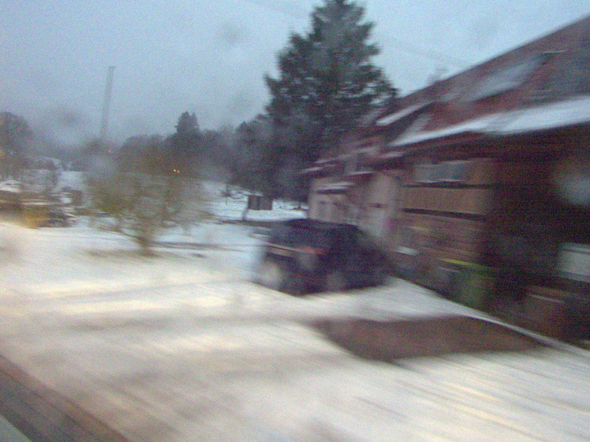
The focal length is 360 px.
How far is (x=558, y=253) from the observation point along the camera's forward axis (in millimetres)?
8028

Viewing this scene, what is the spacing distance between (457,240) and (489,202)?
147 cm

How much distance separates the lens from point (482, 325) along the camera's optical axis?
7547 mm

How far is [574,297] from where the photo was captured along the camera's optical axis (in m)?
7.57

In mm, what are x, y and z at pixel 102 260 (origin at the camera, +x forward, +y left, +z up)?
(8555, 4555, -891)

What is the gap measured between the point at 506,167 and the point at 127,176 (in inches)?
385

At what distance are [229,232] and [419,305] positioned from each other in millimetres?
15199

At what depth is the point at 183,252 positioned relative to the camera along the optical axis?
11612 millimetres

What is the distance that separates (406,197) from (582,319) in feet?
24.7

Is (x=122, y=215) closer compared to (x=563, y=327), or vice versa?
(x=563, y=327)

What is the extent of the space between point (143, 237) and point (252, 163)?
19.5 metres

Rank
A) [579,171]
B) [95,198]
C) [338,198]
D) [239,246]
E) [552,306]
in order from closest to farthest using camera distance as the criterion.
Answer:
[552,306] < [579,171] < [95,198] < [239,246] < [338,198]

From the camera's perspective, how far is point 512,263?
9.12 m

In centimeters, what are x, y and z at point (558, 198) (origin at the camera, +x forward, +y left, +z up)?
(826, -595, 48)

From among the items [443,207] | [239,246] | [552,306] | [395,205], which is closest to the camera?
[552,306]

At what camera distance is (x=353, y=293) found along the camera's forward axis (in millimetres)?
8922

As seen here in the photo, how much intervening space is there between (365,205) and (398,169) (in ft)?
9.18

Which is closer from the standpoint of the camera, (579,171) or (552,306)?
(552,306)

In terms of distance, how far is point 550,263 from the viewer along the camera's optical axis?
817 cm

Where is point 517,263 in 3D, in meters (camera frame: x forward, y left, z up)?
(8.95, -5.48, -1.01)

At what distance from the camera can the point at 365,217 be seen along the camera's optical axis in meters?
16.5

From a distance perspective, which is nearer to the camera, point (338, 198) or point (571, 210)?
point (571, 210)

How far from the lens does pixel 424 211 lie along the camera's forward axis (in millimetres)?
12538
